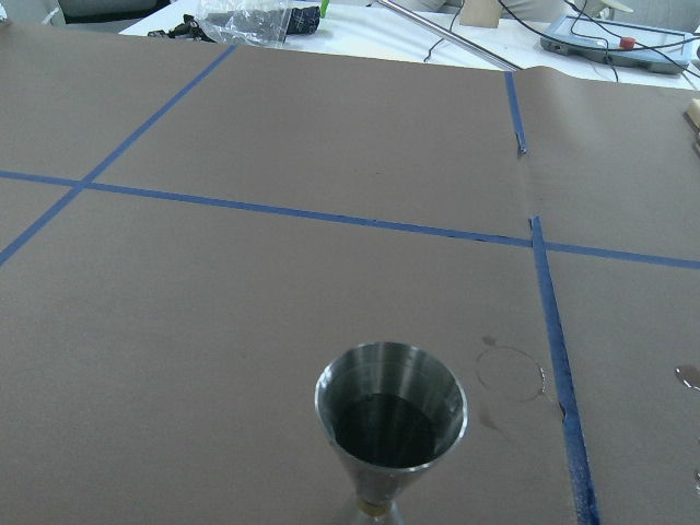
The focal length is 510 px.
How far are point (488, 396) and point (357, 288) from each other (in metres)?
0.119

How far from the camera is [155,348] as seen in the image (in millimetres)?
321

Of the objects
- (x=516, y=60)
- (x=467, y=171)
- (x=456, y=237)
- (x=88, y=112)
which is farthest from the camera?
(x=516, y=60)

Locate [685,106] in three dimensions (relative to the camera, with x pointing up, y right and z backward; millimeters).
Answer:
(202, 426, -644)

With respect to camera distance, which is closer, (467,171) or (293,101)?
(467,171)

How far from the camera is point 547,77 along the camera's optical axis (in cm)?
69.7

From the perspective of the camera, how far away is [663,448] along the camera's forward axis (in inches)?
10.93

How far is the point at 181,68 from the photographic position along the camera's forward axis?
2.260 feet

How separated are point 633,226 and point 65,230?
1.564 feet

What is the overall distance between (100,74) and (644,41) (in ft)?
3.515

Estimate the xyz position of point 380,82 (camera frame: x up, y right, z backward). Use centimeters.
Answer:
(24.1, 3.9, -67.0)

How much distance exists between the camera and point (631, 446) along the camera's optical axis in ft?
0.913

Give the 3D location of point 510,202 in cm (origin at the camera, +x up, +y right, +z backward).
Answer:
(5.7, 14.5, -46.1)

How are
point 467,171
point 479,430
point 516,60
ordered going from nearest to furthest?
point 479,430 < point 467,171 < point 516,60

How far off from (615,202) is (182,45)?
0.634 meters

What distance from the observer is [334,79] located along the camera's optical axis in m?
0.675

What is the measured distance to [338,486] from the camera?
10.10 inches

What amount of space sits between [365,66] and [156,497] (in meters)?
0.620

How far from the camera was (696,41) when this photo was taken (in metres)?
1.133

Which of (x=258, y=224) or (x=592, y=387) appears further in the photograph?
(x=258, y=224)

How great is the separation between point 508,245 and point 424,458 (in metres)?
0.269

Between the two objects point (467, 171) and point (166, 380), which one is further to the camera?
point (467, 171)

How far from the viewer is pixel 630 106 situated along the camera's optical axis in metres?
0.636
